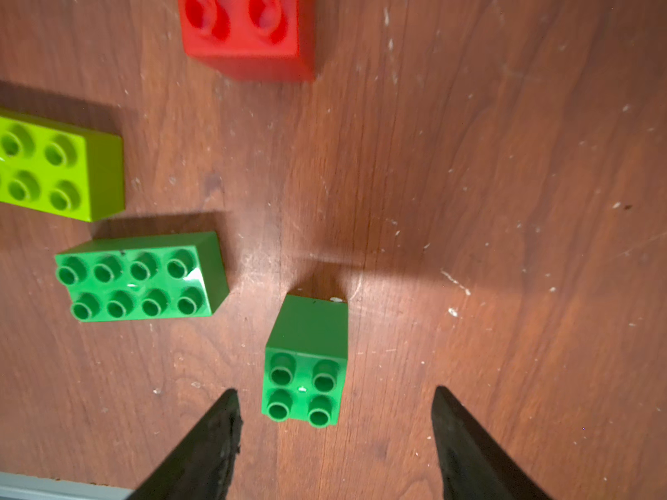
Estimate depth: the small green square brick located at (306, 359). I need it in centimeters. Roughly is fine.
approx. 11 centimeters
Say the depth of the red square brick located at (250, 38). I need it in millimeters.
approx. 76 millimeters
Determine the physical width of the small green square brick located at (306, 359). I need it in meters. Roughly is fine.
approx. 0.03 meters
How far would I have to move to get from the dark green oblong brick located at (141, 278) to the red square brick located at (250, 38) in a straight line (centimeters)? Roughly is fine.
approx. 10 centimeters
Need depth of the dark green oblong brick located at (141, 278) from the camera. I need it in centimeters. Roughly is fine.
approx. 12 centimeters
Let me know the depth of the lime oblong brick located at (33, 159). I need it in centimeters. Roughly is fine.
approx. 11 centimeters
